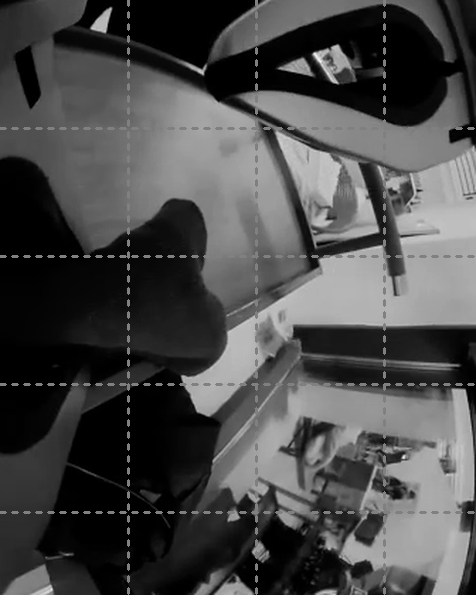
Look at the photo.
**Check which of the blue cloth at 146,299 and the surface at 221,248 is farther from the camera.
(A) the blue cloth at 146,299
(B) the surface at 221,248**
(B) the surface at 221,248

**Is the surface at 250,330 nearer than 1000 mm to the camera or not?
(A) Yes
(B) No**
(A) Yes

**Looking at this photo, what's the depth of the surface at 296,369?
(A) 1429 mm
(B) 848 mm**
(B) 848 mm

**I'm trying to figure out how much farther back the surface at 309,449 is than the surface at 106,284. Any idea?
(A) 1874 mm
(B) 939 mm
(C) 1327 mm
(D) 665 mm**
(B) 939 mm

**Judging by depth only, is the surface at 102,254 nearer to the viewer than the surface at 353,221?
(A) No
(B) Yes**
(B) Yes

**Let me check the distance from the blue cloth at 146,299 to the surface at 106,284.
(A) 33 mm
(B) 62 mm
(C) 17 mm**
(C) 17 mm

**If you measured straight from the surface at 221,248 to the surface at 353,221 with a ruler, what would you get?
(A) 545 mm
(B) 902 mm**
(B) 902 mm

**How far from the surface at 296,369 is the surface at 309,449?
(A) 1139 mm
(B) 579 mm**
(B) 579 mm

